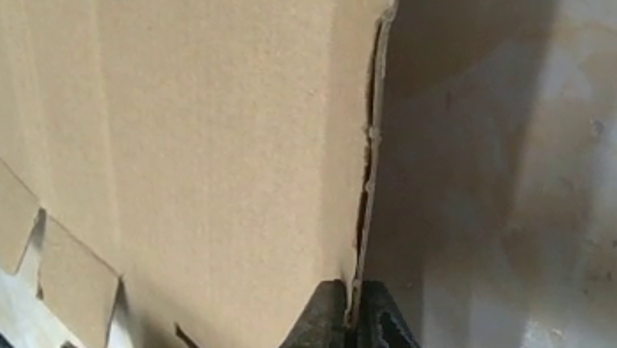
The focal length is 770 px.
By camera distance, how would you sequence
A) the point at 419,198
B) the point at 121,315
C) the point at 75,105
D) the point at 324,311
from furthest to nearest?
the point at 121,315
the point at 75,105
the point at 419,198
the point at 324,311

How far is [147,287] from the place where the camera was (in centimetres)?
23.5

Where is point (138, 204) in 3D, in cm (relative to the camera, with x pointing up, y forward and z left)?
(-0.9, 21.9, 4.7)

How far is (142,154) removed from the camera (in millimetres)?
206

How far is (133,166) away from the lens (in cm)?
21.3

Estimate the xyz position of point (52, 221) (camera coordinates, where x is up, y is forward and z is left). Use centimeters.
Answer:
(-1.7, 27.8, 9.0)

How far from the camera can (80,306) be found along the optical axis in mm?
287

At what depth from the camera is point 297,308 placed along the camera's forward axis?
18.1 centimetres

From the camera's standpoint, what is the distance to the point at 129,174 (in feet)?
0.707

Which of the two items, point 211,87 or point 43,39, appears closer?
point 211,87

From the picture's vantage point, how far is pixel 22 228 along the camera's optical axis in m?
0.312

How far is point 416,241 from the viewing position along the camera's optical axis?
0.147 metres

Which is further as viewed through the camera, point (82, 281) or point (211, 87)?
point (82, 281)

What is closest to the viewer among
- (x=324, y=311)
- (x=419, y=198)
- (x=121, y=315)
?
(x=324, y=311)

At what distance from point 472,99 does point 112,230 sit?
146 mm

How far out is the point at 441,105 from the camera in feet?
0.423

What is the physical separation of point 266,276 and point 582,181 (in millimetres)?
93

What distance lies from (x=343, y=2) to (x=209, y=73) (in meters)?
0.047

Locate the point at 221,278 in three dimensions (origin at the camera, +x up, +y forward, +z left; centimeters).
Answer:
(-2.7, 20.2, 2.2)

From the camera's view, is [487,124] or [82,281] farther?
[82,281]

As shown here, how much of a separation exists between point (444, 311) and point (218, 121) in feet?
0.219

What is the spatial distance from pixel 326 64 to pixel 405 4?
0.022m

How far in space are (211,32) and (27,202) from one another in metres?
0.157
